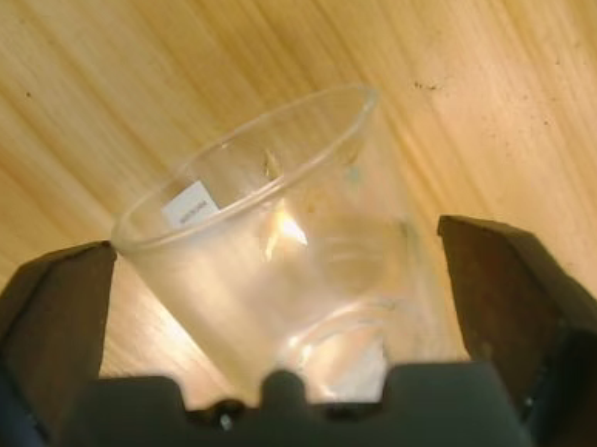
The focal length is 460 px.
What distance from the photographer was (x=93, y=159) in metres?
0.140

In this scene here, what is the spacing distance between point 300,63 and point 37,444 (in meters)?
0.122

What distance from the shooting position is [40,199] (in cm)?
13.9

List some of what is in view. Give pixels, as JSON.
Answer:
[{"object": "small clear glass tumbler", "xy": [267, 253]}]

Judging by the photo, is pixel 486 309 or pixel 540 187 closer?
pixel 486 309

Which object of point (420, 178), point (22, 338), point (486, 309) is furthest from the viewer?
point (420, 178)

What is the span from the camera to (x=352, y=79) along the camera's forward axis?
0.152 metres

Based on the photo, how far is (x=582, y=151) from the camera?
17.9 centimetres

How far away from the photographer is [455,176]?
17.0cm

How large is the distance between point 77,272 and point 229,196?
0.058m

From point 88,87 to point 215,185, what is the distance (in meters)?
0.046

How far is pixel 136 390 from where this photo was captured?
53 millimetres

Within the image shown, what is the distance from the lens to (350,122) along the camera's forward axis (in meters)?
0.153

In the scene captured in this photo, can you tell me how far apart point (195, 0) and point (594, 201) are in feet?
0.536

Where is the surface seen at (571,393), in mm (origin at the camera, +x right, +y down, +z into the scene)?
(46, 29, 78)

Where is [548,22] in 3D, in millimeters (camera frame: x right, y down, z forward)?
(81, -65, 161)

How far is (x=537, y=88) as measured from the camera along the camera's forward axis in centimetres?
16.7

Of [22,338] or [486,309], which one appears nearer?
[22,338]
